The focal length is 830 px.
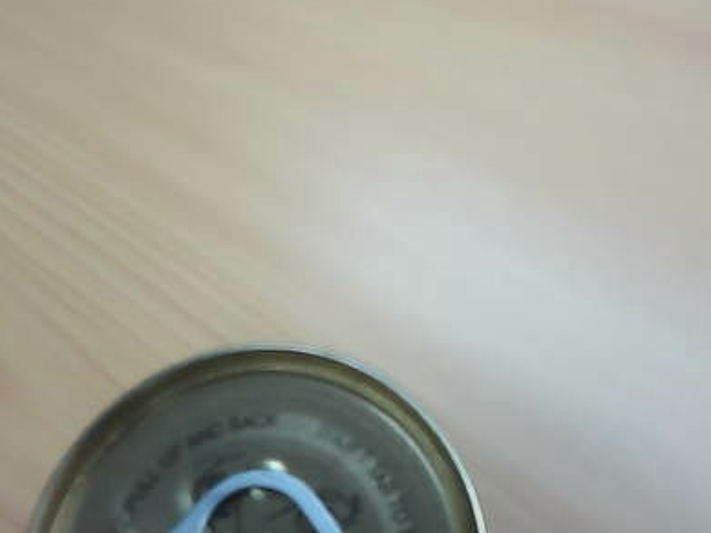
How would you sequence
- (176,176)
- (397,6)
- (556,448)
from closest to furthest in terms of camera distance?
(556,448) < (176,176) < (397,6)

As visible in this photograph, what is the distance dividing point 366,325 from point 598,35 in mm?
121

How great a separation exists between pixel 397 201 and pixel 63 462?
140 mm

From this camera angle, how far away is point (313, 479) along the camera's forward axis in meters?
0.099

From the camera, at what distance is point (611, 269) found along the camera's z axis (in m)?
0.210

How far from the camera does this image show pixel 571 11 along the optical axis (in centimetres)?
26.1

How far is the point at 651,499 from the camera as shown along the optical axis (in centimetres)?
17.8

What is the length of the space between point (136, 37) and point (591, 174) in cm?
15.0

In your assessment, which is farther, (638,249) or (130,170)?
(130,170)

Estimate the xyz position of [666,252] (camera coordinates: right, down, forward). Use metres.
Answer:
(0.078, -0.003, 0.211)

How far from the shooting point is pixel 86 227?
22.9 centimetres

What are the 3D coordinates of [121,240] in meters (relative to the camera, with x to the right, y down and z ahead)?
(-0.064, -0.007, 0.226)

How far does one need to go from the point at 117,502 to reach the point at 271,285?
0.116 m

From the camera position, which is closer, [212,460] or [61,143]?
[212,460]

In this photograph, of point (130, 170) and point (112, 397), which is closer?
point (112, 397)

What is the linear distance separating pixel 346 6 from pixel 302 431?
197 millimetres

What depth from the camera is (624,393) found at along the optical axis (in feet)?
0.628

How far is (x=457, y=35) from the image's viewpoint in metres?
0.259

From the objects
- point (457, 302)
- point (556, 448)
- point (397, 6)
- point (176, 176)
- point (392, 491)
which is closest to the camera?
point (392, 491)

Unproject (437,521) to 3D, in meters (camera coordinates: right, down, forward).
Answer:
(0.010, 0.030, 0.097)

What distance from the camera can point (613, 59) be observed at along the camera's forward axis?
0.249 meters

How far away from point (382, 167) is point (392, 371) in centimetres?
6.3

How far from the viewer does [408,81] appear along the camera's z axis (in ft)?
0.820
